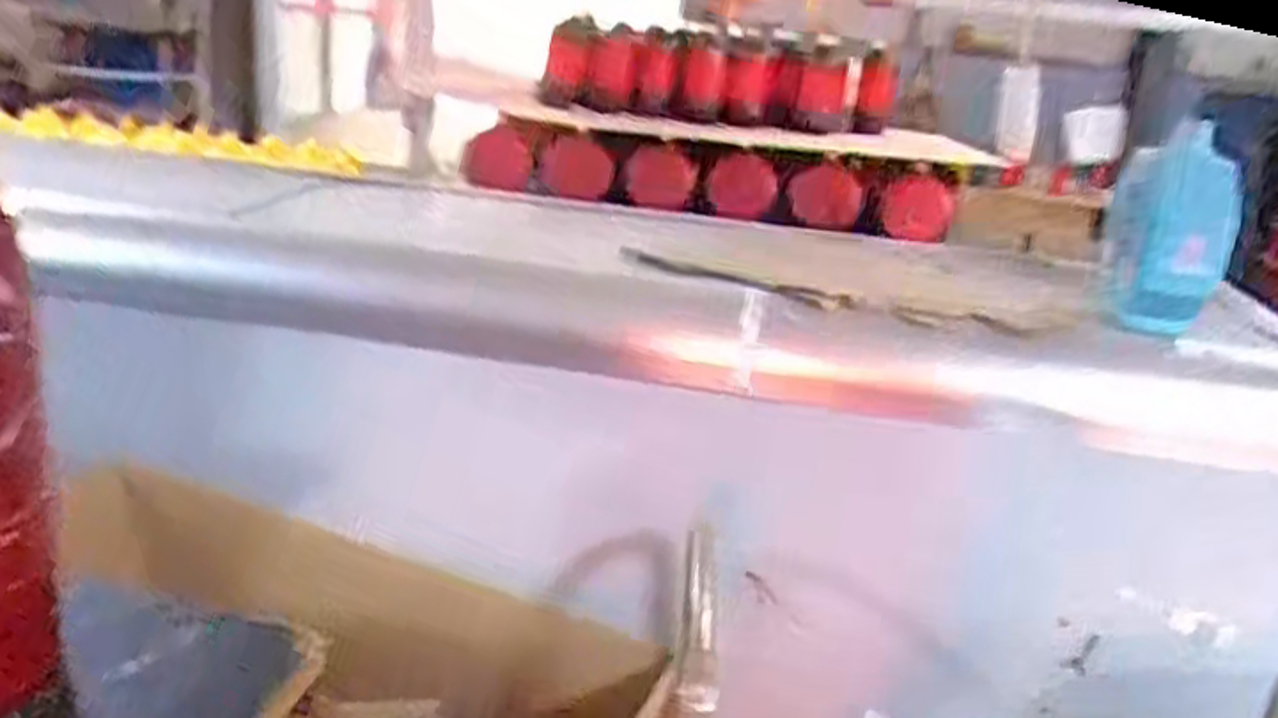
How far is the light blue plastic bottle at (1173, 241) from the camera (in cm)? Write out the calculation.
Edge pixels: (1196, 118), (1150, 335)
Real size ≈ 18.6 cm
Apparent size = √((1196 − 1150)² + (335 − 118)²) = 222 px
Focal length ≈ 1060 px
Depth = focal length × real size ÷ apparent size = 1060 × 18.6 ÷ 222 = 88.8 cm
